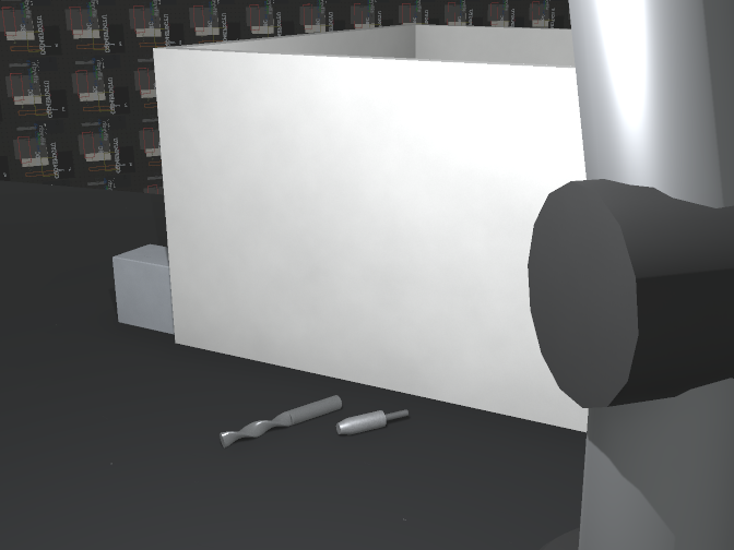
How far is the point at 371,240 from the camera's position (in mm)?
611

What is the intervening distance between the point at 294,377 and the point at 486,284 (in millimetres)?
163

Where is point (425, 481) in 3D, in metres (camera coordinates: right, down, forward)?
(0.033, 0.115, 0.521)

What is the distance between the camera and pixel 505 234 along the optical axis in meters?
0.564

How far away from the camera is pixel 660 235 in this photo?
292 mm

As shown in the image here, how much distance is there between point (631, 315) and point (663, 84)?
0.079 meters

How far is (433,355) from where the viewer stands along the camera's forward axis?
61.3 centimetres

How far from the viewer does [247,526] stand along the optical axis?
48.2 centimetres

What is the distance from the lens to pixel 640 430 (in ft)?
1.063

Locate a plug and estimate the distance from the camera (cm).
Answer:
(367, 421), 57.5 cm

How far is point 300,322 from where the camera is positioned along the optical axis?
65.8cm

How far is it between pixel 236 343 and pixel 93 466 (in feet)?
0.564

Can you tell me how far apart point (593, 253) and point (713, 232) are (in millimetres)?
38

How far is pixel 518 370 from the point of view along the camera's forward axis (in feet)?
1.919

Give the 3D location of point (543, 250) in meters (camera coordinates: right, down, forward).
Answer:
(0.065, -0.009, 0.344)
